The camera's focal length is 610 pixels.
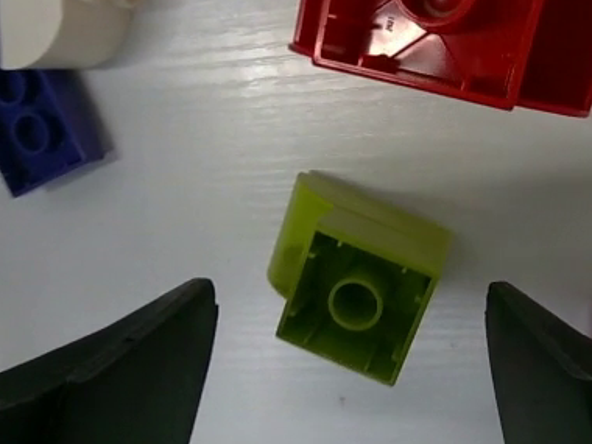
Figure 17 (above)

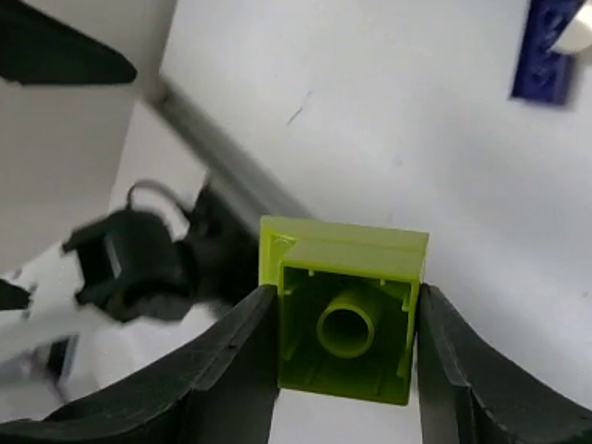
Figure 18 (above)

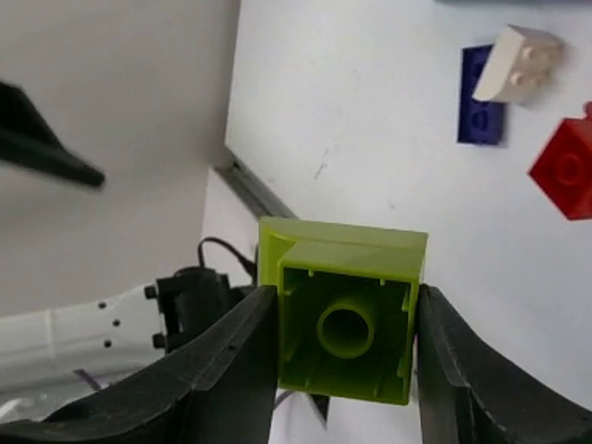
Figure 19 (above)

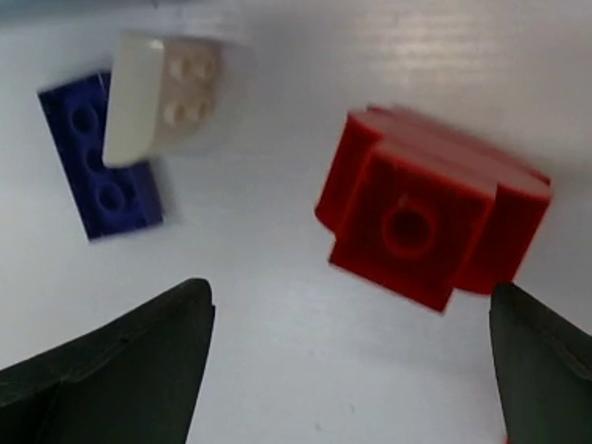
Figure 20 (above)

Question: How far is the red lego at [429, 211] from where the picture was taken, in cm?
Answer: approx. 14.0cm

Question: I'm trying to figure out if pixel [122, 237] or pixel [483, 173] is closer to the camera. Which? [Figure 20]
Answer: pixel [483, 173]

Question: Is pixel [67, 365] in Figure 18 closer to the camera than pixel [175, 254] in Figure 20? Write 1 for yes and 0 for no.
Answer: 0

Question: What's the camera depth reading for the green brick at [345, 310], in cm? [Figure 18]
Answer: approx. 14.4cm

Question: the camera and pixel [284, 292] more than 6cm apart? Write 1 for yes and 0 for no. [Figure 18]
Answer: 1

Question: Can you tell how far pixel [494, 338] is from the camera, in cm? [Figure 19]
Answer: approx. 39.8cm

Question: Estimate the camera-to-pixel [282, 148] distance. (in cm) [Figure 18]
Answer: approx. 55.1cm

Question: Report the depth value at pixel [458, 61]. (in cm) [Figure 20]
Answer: approx. 20.3cm

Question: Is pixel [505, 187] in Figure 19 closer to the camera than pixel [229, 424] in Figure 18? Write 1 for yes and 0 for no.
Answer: 0

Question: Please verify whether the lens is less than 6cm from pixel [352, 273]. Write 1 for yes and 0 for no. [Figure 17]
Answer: 0

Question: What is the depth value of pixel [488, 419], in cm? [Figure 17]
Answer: approx. 18.2cm

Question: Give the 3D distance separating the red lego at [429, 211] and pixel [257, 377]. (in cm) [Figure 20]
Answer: approx. 14.9cm

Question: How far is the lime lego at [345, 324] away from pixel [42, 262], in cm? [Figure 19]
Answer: approx. 77.2cm

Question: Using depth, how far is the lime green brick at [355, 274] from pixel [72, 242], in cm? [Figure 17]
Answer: approx. 11.6cm

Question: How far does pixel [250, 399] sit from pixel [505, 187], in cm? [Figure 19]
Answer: approx. 31.3cm

